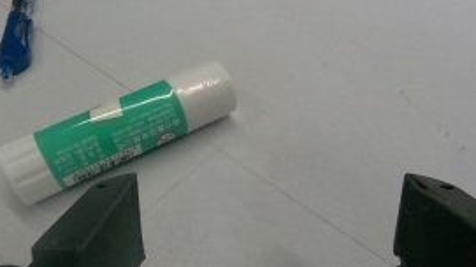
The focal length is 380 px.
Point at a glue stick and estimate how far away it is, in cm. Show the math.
Position in the image: (72, 150)
Opposite edges: (8, 178), (231, 83)
Size in pixels = √((231 - 8)² + (178 - 83)²) = 242 px
Actual size ≈ 9.6 cm
Depth = focal length × actual size / size in pixels = 380 × 9.6 / 242 = 15.1 cm
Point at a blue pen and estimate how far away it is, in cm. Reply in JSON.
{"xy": [14, 53], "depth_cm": 20.7}
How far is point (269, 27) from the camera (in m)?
0.230
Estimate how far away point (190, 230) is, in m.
0.147
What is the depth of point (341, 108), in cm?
18.5
